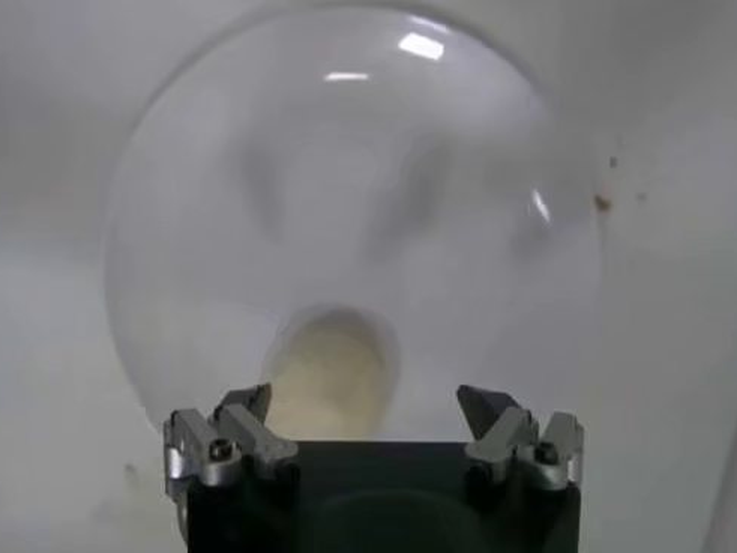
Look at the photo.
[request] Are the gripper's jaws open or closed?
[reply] The gripper's jaws are open.
[request] If you stretched a string from point [698, 152] straight to the point at pixel [330, 368], how long would it be in cm?
[reply] 29.9 cm
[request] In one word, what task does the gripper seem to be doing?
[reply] Grasping
[request] Say the depth of point [497, 66]. Answer in cm.
[reply] 31.8 cm
[request] Depth to the point at pixel [330, 368], please. Answer in cm.
[reply] 32.3 cm
[request] How far is point [497, 66] from point [595, 523] in cm?
[reply] 32.5 cm
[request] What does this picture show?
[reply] A robot gripper with two metal-tipped jaws is over a round, shiny, pale dish-like object with a yellowish rounded shape in it, on a whitish surface with a few small brown specks.
